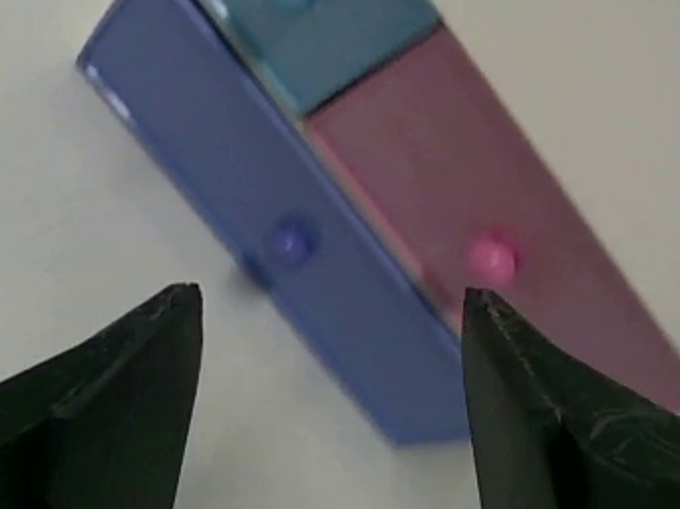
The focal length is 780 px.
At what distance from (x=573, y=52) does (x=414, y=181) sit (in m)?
0.069

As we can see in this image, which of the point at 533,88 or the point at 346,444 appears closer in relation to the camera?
the point at 533,88

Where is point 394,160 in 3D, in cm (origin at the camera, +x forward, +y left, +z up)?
(26.3, -1.9, 3.2)

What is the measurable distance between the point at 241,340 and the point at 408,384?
0.239 feet

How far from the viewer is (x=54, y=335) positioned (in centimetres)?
28.9

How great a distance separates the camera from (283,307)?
0.344 metres

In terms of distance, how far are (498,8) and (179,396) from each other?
0.533 feet

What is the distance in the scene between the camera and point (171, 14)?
26.8cm

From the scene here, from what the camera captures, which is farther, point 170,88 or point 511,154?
point 170,88

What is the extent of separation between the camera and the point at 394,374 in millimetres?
331

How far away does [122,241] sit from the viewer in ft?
1.033

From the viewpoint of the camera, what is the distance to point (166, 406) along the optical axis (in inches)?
4.91

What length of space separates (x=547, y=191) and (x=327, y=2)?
0.089 m

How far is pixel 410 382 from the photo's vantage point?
329 mm

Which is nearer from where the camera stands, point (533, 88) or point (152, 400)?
point (152, 400)

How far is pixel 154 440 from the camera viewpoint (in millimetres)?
118

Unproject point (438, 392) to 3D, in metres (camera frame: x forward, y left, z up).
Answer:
(0.324, -0.041, -0.057)

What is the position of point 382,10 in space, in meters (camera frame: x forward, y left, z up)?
(0.228, -0.013, 0.072)

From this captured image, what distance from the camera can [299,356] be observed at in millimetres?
349

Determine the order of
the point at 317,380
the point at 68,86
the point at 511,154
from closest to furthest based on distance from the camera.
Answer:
the point at 511,154, the point at 68,86, the point at 317,380

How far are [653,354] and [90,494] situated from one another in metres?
0.206

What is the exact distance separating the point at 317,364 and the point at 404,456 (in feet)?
0.205

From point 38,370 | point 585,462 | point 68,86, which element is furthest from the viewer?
point 68,86
